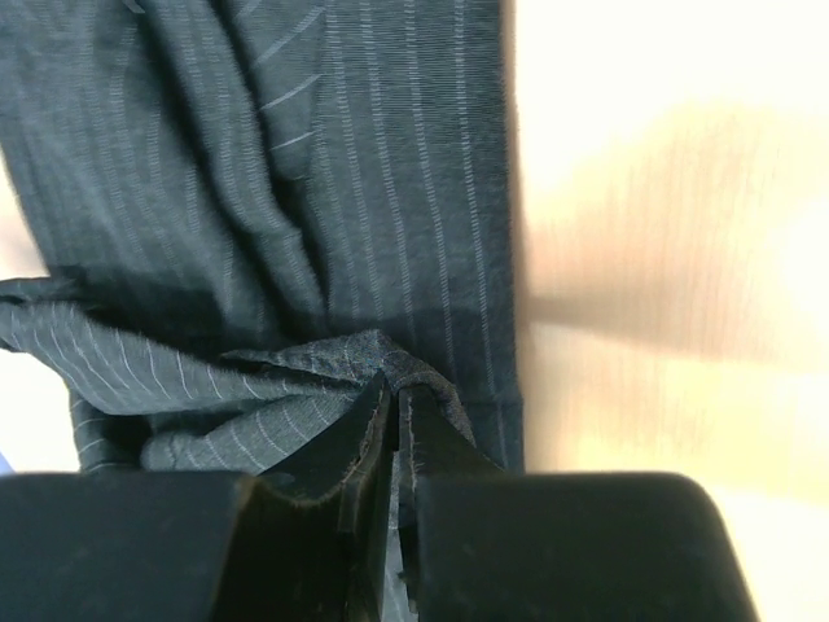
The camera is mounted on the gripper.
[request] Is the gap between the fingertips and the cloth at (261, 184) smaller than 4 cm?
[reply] no
